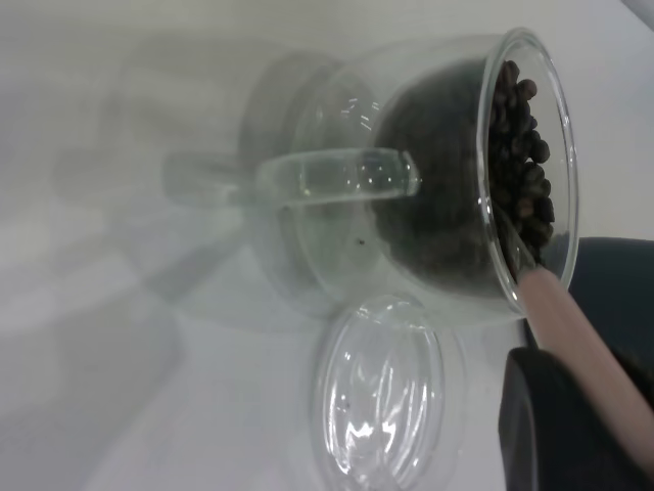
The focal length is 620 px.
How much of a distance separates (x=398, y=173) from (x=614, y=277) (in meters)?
0.241

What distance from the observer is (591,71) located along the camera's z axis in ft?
1.730

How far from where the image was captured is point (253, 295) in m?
0.211

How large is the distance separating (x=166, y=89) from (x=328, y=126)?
76 millimetres

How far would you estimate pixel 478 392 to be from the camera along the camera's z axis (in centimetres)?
34.6

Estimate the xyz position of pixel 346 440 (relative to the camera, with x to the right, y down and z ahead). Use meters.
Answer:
(0.005, 0.074, 0.249)

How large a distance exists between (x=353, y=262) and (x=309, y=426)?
6.6 cm

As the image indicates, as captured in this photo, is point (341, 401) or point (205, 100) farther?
point (341, 401)

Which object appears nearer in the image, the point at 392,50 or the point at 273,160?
the point at 273,160

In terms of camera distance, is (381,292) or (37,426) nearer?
(37,426)

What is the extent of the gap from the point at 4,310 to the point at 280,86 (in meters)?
0.121

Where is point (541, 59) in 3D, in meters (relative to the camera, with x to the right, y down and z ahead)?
(0.070, -0.066, 0.214)

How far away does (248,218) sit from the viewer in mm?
210

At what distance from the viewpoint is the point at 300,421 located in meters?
0.228

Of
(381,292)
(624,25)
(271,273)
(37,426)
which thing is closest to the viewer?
(37,426)

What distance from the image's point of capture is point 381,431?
0.269 meters

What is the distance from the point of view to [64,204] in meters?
0.159

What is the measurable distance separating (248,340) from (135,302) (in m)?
0.046

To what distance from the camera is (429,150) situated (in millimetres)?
176

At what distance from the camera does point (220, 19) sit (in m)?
0.203

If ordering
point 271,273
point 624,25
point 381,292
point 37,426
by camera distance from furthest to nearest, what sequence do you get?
point 624,25 > point 381,292 > point 271,273 > point 37,426

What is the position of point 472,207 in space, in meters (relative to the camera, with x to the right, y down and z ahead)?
(0.037, -0.012, 0.169)

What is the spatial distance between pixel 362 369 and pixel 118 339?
11.5 centimetres
